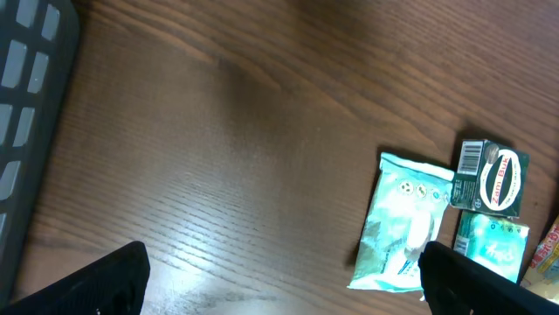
Query: On which side of the pale green packet @ (414, 187), left or right as the camera sees it, should a brace go so it doesn't tip when the gripper pushes it sideways?
Result: right
Query: If this photo were rotated 180 degrees, would the pale green packet @ (414, 187) end up left of centre?
Result: yes
Query: Nudging the barcode @ (472, 147) sideways with fingers on its left side in the camera's view: away from the gripper or toward the gripper?
Result: away from the gripper
Query: If this photo were printed on thin paper and viewed from the back against a light, which side would the snack bag @ (492, 239) be on, left or right?
Result: left
Query: Is the snack bag @ (492, 239) most distant from the right or left edge of the photo?
Result: left
